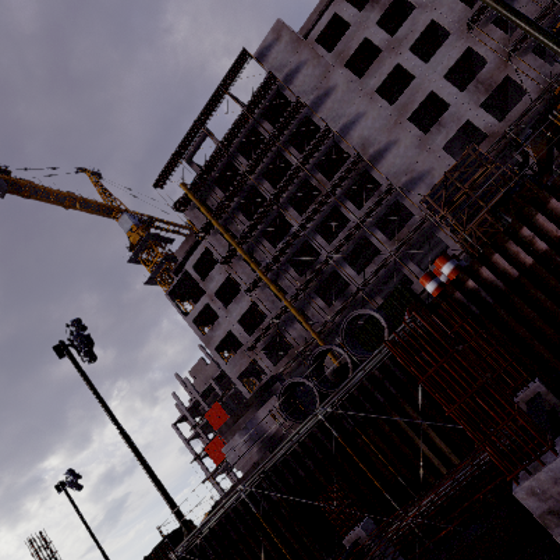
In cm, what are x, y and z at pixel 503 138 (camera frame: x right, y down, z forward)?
(1701, -1054, 3414)

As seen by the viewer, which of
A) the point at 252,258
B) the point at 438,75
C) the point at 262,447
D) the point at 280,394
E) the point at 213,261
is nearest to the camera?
the point at 280,394

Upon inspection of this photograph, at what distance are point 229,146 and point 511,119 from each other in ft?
84.2

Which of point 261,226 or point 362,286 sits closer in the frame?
point 362,286

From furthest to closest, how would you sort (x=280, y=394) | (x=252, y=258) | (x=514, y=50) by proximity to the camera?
(x=252, y=258), (x=514, y=50), (x=280, y=394)

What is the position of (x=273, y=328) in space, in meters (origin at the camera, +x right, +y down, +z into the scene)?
(-0.50, 4.77, 42.78)

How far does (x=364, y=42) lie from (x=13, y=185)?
42.9 meters

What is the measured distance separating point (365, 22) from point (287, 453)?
3884cm

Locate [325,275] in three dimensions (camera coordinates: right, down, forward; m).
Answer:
(4.25, -0.28, 40.92)

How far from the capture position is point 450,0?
124ft

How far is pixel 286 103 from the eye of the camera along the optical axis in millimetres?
47438

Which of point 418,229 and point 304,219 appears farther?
point 304,219

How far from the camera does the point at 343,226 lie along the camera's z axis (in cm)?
4678

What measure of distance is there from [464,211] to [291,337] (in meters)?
29.2

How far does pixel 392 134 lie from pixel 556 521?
38883 millimetres

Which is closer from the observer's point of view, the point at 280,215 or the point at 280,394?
the point at 280,394

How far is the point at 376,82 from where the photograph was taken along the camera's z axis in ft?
132

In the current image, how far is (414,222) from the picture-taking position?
37.4 m

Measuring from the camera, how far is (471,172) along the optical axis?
14015mm

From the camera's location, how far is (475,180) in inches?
550

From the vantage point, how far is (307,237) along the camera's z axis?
42122 millimetres

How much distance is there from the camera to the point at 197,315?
47754 mm

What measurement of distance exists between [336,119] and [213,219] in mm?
14494
